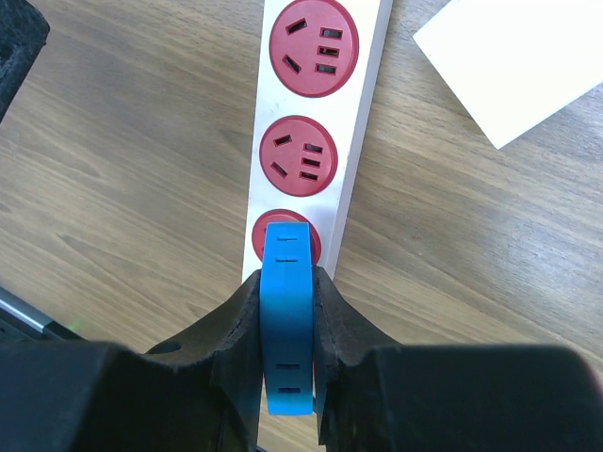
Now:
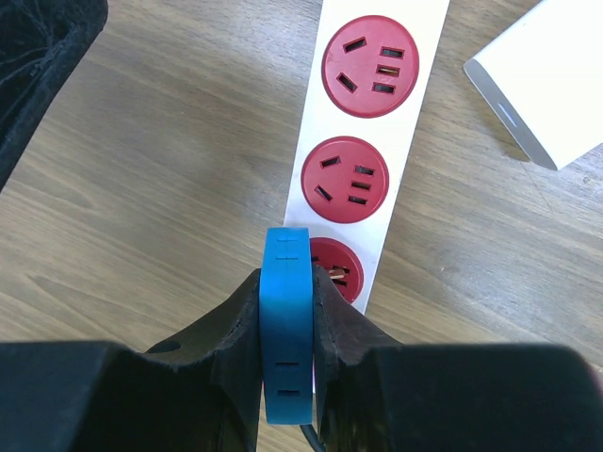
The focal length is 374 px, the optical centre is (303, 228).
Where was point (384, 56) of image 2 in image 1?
[324, 38]
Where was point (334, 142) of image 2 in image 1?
[285, 122]
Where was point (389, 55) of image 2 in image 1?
[329, 35]
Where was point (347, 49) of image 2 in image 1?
[289, 31]
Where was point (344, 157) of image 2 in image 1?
[294, 136]
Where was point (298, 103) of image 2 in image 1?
hidden
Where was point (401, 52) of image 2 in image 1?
[340, 32]
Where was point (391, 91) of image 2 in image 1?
[333, 72]
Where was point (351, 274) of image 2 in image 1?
hidden
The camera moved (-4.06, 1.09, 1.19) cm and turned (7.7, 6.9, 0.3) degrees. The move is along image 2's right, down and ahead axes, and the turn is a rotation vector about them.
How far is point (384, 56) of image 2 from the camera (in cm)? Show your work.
Same point in image 1: (324, 38)
Lens distortion: small
With the camera's turn undone = (324, 38) rotated by (-7.7, -6.9, -0.3) degrees = (278, 97)
Parallax in x = 278 − 384 = -106 px
Pixels from centre = 278 − 303 = -25 px
Depth = (focal length × move right − pixels from centre × move ahead) ÷ parallax = (374 × (-4.06) − (-25) × 1.19) ÷ (-106) = (-1518.44 − (-29.75)) ÷ (-106) = -1488.69 ÷ (-106) = 14.0 cm
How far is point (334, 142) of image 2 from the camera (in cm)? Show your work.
Same point in image 1: (285, 122)
Lens distortion: small
With the camera's turn undone = (285, 122) rotated by (-7.7, -6.9, -0.3) degrees = (240, 174)
Parallax in x = 240 − 334 = -94 px
Pixels from centre = 240 − 303 = -63 px
Depth = (focal length × move right − pixels from centre × move ahead) ÷ parallax = (374 × (-4.06) − (-63) × 1.19) ÷ (-94) = (-1518.44 − (-74.97)) ÷ (-94) = -1443.47 ÷ (-94) = 15.4 cm
